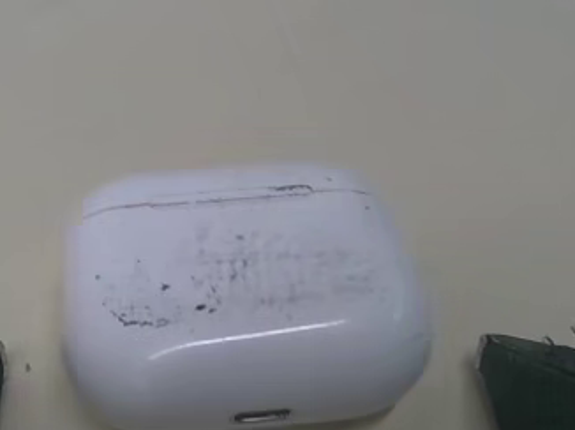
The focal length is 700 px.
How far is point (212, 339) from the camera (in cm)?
8.6
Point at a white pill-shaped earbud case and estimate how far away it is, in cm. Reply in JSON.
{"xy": [244, 298], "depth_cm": 8.9}
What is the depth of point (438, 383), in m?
0.105
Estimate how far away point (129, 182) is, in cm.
10.3
